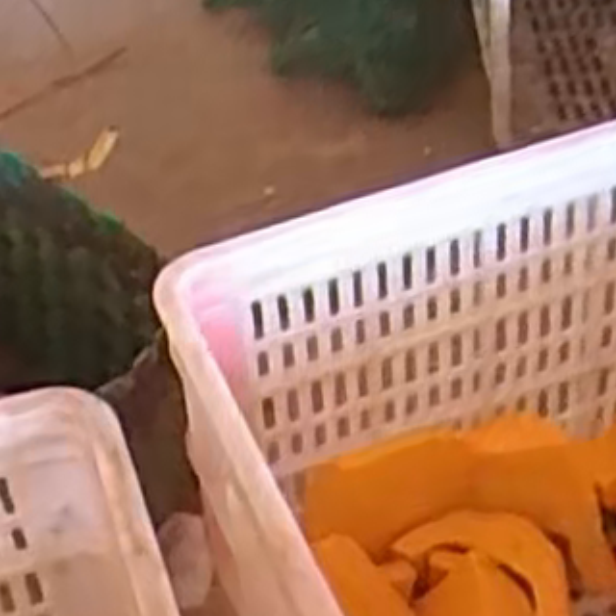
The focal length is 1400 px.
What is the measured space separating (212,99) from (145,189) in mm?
152

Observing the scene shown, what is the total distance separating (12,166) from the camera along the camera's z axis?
1001 millimetres

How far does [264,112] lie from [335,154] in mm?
98

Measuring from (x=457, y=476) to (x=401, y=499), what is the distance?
0.040 m

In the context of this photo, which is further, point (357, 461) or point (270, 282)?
point (357, 461)

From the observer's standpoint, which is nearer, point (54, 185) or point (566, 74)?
point (54, 185)

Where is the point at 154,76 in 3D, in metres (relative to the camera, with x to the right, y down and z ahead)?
(-0.153, -0.231, 1.379)

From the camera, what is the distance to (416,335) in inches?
35.49

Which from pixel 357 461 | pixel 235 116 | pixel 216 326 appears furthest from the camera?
pixel 235 116

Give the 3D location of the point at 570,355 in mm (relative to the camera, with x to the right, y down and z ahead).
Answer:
(181, 32, 974)

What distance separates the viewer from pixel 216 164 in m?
1.297

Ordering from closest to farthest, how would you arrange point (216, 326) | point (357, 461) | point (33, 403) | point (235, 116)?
point (33, 403) < point (216, 326) < point (357, 461) < point (235, 116)

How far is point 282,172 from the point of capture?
1274mm

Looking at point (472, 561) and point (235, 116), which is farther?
point (235, 116)

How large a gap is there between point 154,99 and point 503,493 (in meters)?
0.617

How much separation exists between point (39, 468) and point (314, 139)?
0.640 metres

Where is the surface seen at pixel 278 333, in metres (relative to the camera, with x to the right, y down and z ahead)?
(-0.018, 0.015, 0.847)

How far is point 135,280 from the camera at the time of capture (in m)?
0.945

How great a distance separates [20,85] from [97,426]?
0.871 meters

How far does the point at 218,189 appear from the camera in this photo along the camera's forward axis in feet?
4.156

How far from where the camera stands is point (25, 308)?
1.033 meters

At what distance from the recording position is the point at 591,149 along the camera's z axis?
87.2 cm

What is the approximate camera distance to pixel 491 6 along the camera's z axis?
127.2 centimetres
